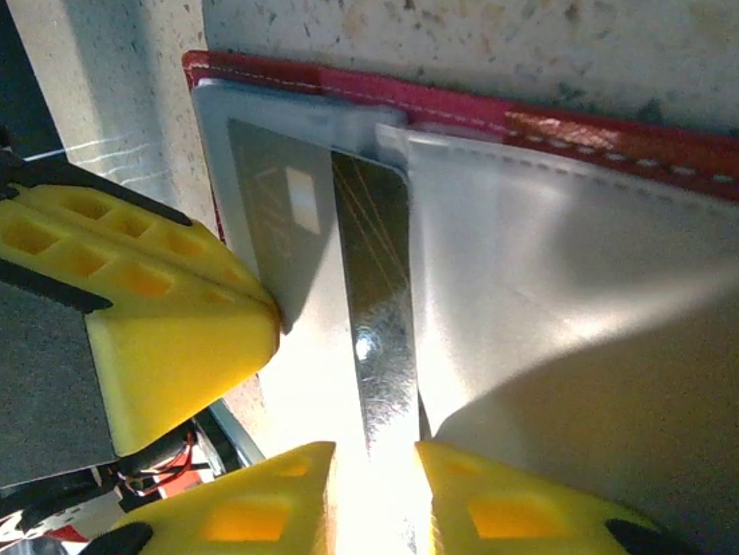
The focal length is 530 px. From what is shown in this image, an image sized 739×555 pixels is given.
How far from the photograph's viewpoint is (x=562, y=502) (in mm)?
68

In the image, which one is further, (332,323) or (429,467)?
(332,323)

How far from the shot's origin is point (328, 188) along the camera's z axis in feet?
0.28

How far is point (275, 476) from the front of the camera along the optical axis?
0.250 ft

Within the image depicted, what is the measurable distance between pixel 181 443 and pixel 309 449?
33.9cm

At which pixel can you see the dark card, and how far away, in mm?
(376, 280), 86 mm

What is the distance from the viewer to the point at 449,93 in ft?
0.22

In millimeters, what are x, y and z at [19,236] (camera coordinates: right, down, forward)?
(-70, -8, 104)

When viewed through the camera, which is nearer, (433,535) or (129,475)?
(433,535)

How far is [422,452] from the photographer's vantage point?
3.27 inches

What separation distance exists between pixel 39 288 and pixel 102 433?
0.03 metres

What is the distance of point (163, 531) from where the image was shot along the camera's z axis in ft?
0.20

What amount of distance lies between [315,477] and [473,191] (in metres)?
0.05

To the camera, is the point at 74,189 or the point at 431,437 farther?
the point at 74,189

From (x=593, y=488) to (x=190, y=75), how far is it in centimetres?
12.7

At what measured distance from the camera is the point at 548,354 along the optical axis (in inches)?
2.61

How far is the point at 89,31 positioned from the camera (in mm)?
227

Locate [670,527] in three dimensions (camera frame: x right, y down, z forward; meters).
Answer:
(0.036, 0.030, 0.063)
